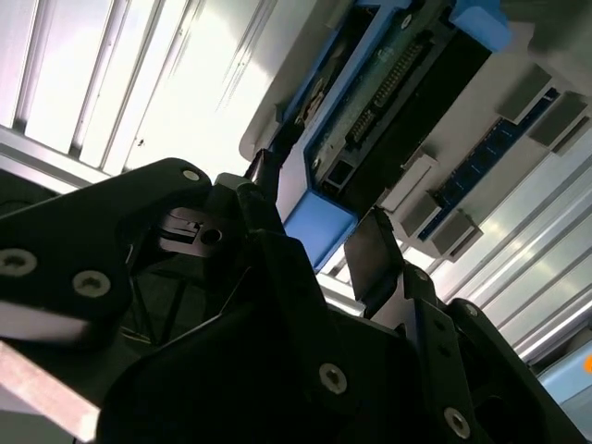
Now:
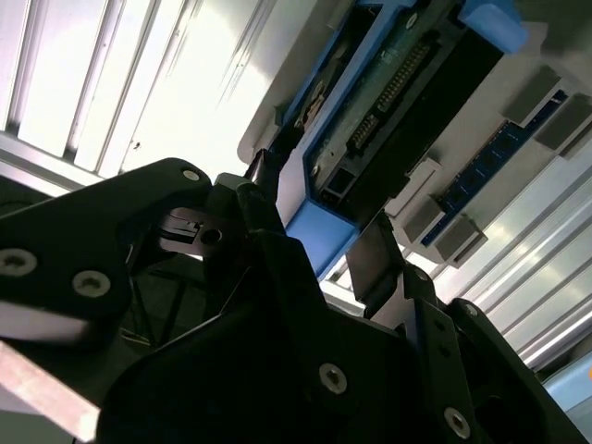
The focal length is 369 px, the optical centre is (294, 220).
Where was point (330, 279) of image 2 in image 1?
[329, 274]
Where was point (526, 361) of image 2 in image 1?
[522, 354]
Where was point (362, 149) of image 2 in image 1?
[360, 142]
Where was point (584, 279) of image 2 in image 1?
[576, 275]
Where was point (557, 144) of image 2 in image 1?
[550, 141]
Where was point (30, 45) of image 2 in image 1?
[37, 45]
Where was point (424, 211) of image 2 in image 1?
[420, 206]
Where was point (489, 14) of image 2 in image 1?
[477, 15]
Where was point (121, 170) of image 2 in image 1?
[125, 168]
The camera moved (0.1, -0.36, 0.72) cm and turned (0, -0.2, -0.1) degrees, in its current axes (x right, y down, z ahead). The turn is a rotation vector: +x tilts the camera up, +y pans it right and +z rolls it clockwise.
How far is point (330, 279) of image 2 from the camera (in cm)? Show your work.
Same point in image 1: (329, 274)
Lens distortion: small
Without the rotation = (329, 274) rotated by (0, 0.2, 0.1) degrees = (330, 274)
Parallax in y = 274 - 279 = -5 px, too small to triangulate
Depth by eye ~ 34.4 cm
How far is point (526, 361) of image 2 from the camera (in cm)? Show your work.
Same point in image 1: (522, 354)
Lens distortion: small
Without the rotation = (522, 354) rotated by (0, 0.2, 0.1) degrees = (524, 355)
Parallax in y = 355 - 361 = -6 px, too small to triangulate
Depth by eye ~ 40.8 cm
